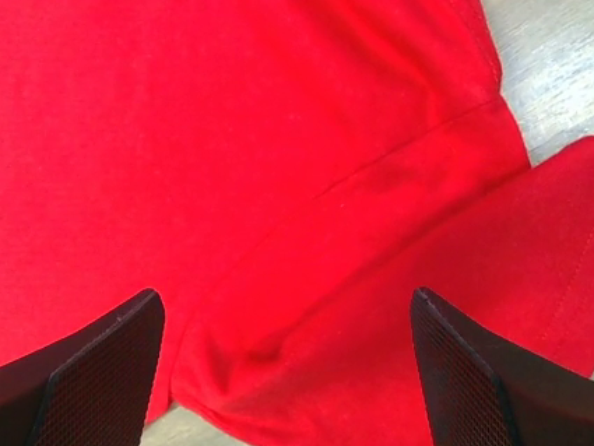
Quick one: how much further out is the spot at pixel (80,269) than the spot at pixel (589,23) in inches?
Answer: 3.6
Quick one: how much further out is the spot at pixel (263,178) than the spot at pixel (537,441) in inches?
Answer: 6.5
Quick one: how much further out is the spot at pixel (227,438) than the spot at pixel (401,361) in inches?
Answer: 1.4
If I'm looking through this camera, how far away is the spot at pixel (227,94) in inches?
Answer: 9.4
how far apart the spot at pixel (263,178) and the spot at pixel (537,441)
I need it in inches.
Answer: 7.0
